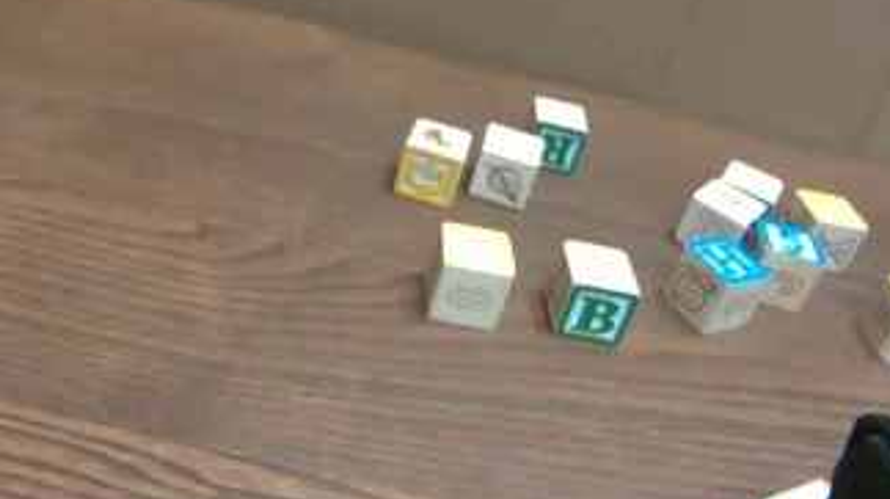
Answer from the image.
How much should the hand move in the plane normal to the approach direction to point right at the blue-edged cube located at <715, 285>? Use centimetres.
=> Right by 16.4 centimeters and down by 16.2 centimeters.
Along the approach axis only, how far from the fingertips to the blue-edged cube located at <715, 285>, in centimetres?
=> Approx. 26.8 centimeters.
